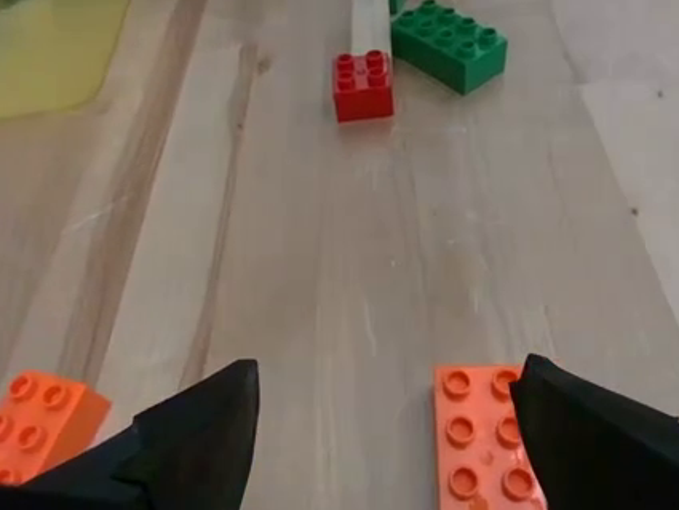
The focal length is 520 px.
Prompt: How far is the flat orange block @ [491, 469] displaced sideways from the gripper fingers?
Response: Right: 1.4 inches.

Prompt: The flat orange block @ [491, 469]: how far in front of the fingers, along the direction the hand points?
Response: ~1.3 inches.

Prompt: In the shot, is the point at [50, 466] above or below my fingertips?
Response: Below.

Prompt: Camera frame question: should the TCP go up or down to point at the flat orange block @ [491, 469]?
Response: Down.

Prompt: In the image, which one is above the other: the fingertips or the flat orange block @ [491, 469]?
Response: The fingertips.

